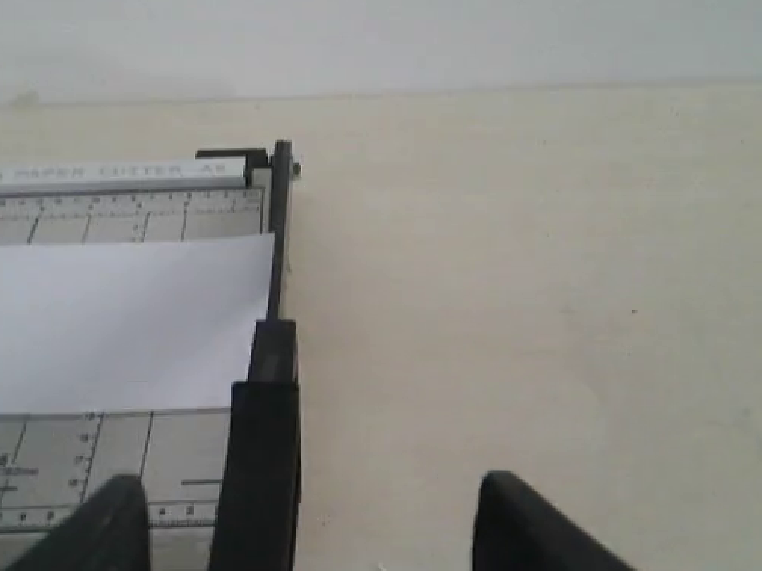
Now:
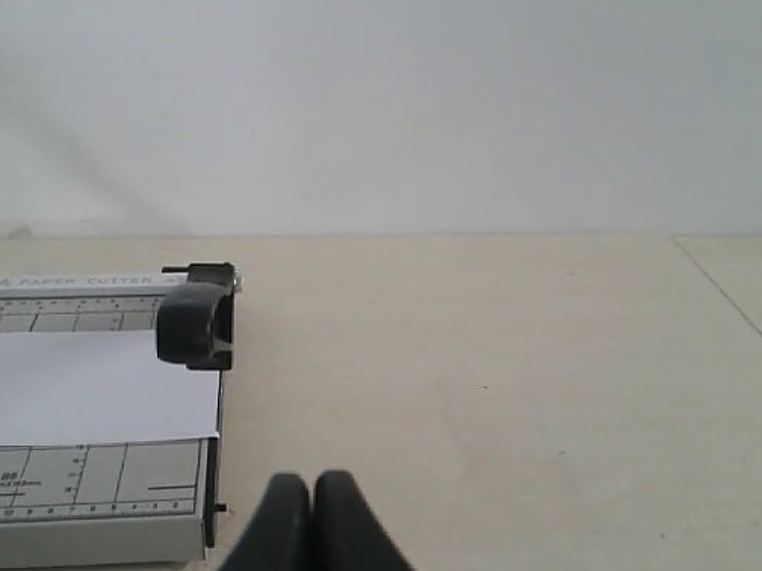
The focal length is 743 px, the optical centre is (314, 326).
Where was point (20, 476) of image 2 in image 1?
[11, 461]
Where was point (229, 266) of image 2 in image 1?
[283, 145]
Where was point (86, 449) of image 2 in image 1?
[99, 420]
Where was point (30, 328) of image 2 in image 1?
[29, 239]
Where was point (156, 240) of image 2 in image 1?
[190, 106]
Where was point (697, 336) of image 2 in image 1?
out of view
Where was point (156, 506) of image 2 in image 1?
[192, 512]
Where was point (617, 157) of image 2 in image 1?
out of view
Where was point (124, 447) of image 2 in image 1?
[148, 418]
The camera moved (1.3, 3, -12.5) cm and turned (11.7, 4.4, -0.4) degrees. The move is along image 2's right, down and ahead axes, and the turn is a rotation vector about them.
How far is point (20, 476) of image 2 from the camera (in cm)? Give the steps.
Same point in image 1: (11, 461)
Lens distortion: small
With the camera's turn undone = (11, 461) rotated by (-11.7, -4.4, 0.4) degrees = (-81, 632)
Disparity in y = 632 − 476 = 156 px
Pixels from centre = 632 − 326 = 306 px
Depth = (focal length × move down − pixels from centre × move ahead) / disparity = (743 × 3 − 306 × (-12.5)) / 156 = (2229 − (-3825)) / 156 = 6054 / 156 = 38.8 cm
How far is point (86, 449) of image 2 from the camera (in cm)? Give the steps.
Same point in image 1: (99, 420)
Lens distortion: small
With the camera's turn undone = (99, 420) rotated by (-11.7, -4.4, 0.4) degrees = (22, 584)
Disparity in y = 584 − 449 = 135 px
Pixels from centre = 584 − 326 = 258 px
Depth = (focal length × move down − pixels from centre × move ahead) / disparity = (743 × 3 − 258 × (-12.5)) / 135 = (2229 − (-3225)) / 135 = 5454 / 135 = 40.4 cm
